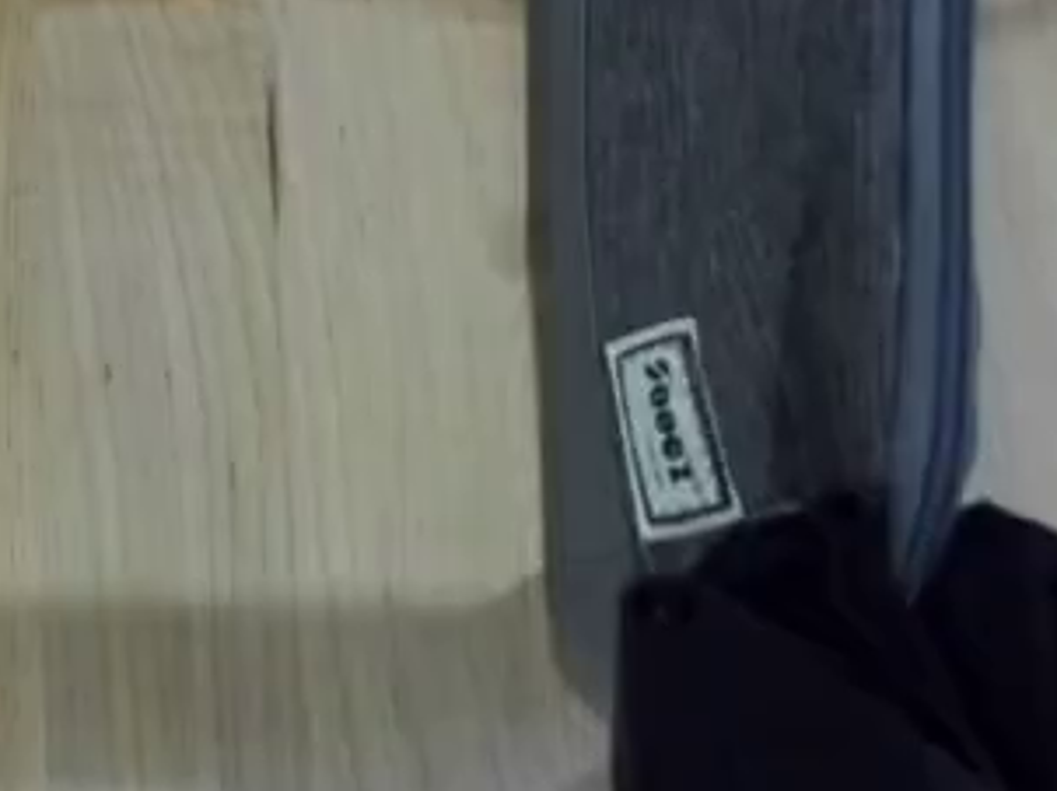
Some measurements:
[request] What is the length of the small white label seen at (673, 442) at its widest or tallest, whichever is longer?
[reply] 3.9 cm
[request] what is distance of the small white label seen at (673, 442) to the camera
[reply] 23.1 cm
